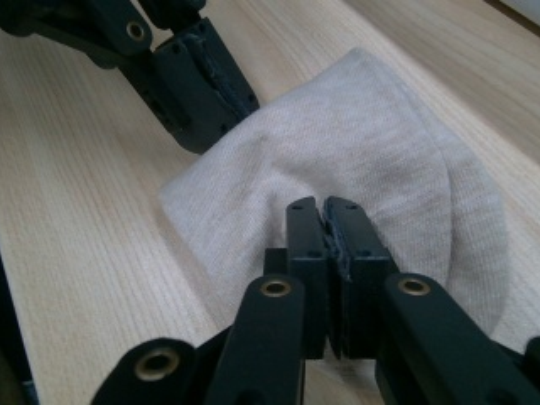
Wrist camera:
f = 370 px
> Looking at this photo, what's the depth of the spot at (x=120, y=324)?
(a) 6.0 cm
(b) 12.1 cm
b
> how far between the spot at (x=159, y=19) and the spot at (x=29, y=272)
(a) 10.0 cm
(b) 6.5 cm
a
> How far does the spot at (x=29, y=272) lie from the point of view of this shot?
(a) 62.6 cm
(b) 6.3 cm
(c) 13.6 cm
(d) 29.2 cm
c
> Is the separation between the spot at (x=265, y=135) and the camera under 5.4 cm?
(a) Yes
(b) No
b
> Judging from the image, how far is the spot at (x=265, y=135) from the spot at (x=48, y=80)?
(a) 13.8 cm
(b) 21.3 cm
a
> Measure the straight-line distance from the spot at (x=491, y=93) to the spot at (x=120, y=324).
(a) 6.5 cm
(b) 4.2 cm
(c) 10.1 cm
(d) 15.6 cm
d
> Range to the spot at (x=159, y=19)?
(a) 12.1 cm
(b) 5.7 cm
a
> Report the depth value at the spot at (x=48, y=80).
(a) 17.9 cm
(b) 37.4 cm
a
